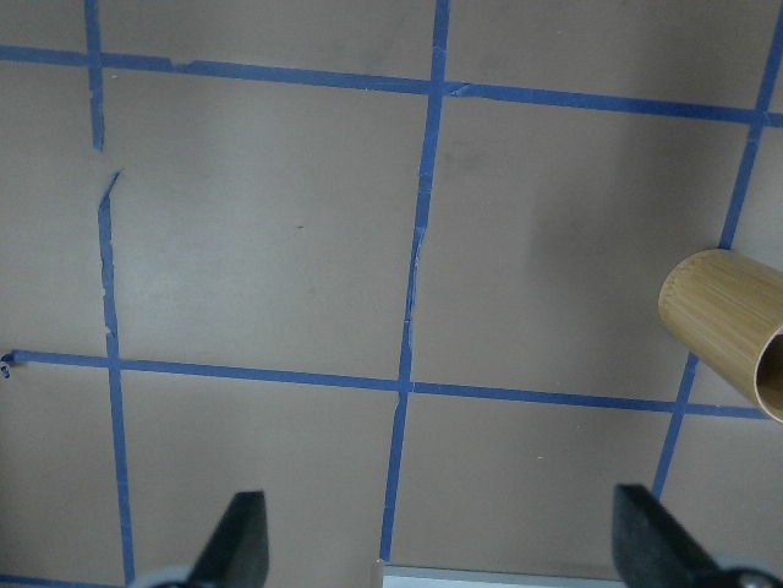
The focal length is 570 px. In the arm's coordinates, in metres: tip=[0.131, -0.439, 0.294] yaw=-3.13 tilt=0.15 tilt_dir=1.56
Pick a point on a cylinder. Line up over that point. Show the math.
Cylinder: pixel (722, 299)
Spot straight below the gripper: (411, 273)
Offset right in the image ≈ 0.210 m
Offset up in the image ≈ -0.007 m
Image right, in the arm's axes = (cos(yaw), sin(yaw)) = (cos(-3.13), sin(-3.13)) = (-1.000, -0.012)
Image up, in the arm's axes = (-sin(yaw), cos(yaw)) = (0.012, -1.000)
Move = offset right * image right + offset up * image up = 0.210 * (-1.000, -0.012) + (-0.007) * (0.012, -1.000) = (-0.210, 0.004) m
Target = tip + move = (0.131, -0.439) + (-0.210, 0.004) = (-0.079, -0.435) m
Distance to move = sqrt((-0.210)^2 + 0.004^2) = 0.210 m
Lined up before the move (within 0.02 m)? 0.210 >= 0.02, so no
